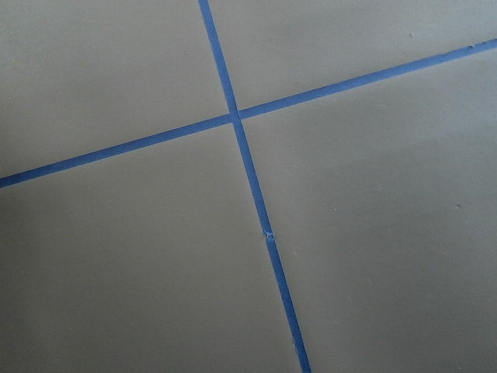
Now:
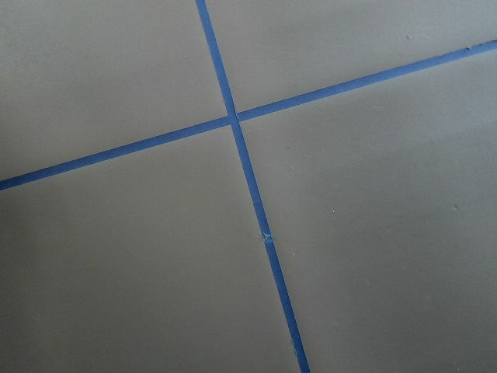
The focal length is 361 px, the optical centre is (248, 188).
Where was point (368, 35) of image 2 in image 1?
[371, 33]
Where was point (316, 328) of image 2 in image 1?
[317, 327]
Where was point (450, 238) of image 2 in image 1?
[452, 237]
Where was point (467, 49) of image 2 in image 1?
[470, 47]
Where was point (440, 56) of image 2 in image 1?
[443, 54]
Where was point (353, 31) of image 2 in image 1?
[356, 29]
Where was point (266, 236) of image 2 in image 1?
[268, 234]
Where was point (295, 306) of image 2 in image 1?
[296, 305]
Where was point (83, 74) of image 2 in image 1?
[84, 71]
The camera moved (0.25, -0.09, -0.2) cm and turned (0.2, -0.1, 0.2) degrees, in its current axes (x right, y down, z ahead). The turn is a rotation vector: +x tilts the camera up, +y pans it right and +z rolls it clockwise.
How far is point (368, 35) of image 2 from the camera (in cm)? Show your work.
Same point in image 1: (371, 33)
Lens distortion: small
Corrected for the turn = (371, 33) rotated by (-0.2, 0.1, -0.2) degrees = (371, 34)
Shift in x = 371 − 368 = 3 px, too small to triangulate
Depth by eye ≈ 39.5 cm
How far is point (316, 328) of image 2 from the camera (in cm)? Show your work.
Same point in image 1: (317, 327)
Lens distortion: small
Corrected for the turn = (317, 327) rotated by (-0.2, 0.1, -0.2) degrees = (318, 328)
Shift in x = 318 − 316 = 2 px, too small to triangulate
Depth by eye ≈ 39.7 cm
